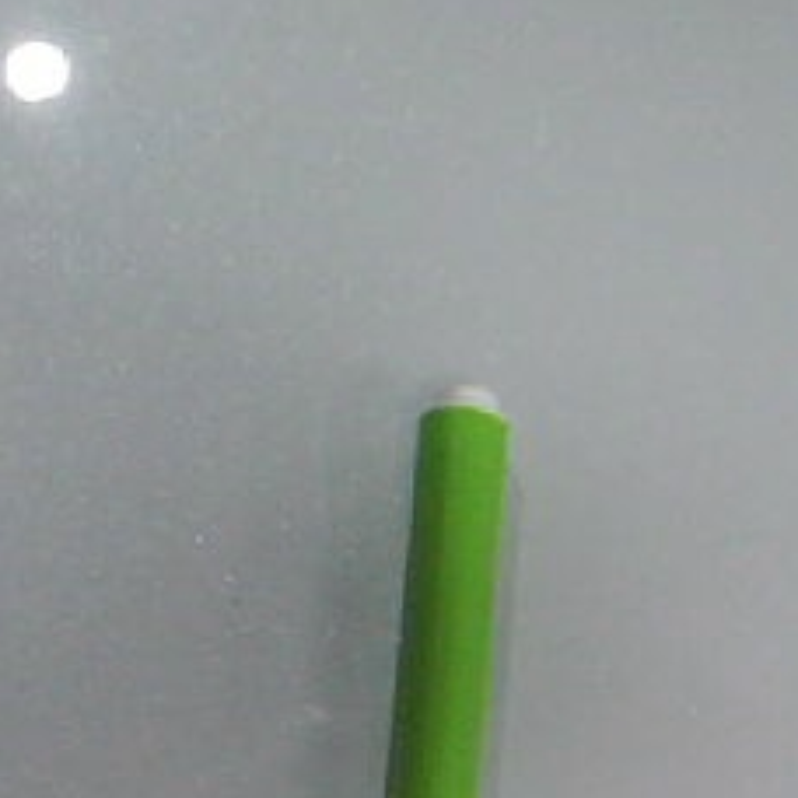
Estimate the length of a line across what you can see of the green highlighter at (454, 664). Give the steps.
Actual size ≈ 1.6 cm
Opposite edges: (400, 660), (490, 668)
Apparent size = √((490 − 400)² + (668 − 660)²) = 90 px
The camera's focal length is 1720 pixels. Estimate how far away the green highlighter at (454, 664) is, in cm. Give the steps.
Depth = focal length × actual size ÷ apparent size = 1720 × 1.6 ÷ 90 = 30.6 cm
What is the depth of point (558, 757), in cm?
30.3
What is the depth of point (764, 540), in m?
0.315
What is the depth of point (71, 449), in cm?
31.1
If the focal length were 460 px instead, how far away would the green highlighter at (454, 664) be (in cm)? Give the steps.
Depth = focal length × actual size ÷ apparent size = 460 × 1.6 ÷ 90 = 8.2 cm
